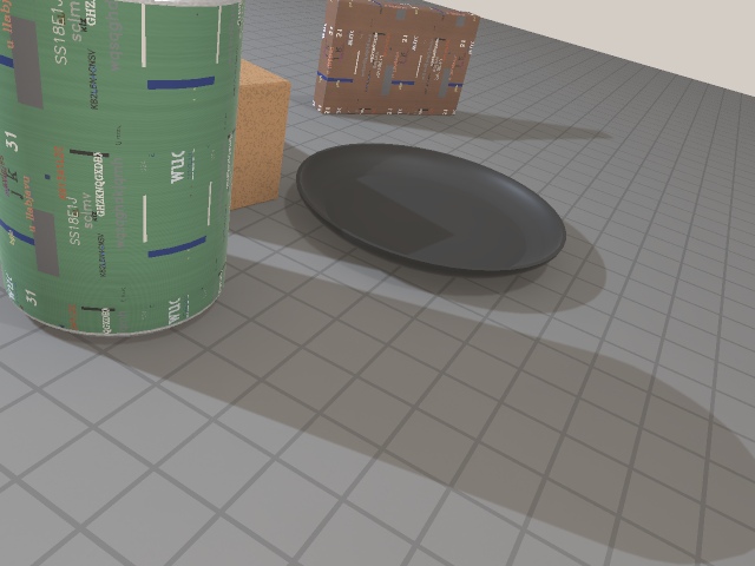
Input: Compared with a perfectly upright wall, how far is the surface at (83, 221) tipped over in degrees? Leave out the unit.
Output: 0
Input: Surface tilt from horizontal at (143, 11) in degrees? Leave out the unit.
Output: 90
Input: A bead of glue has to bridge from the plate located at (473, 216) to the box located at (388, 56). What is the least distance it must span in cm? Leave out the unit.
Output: 8.8
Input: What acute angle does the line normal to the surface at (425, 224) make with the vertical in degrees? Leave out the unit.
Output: 0
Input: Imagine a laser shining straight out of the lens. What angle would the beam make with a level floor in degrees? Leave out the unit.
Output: 32
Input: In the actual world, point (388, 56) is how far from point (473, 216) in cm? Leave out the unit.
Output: 16.8
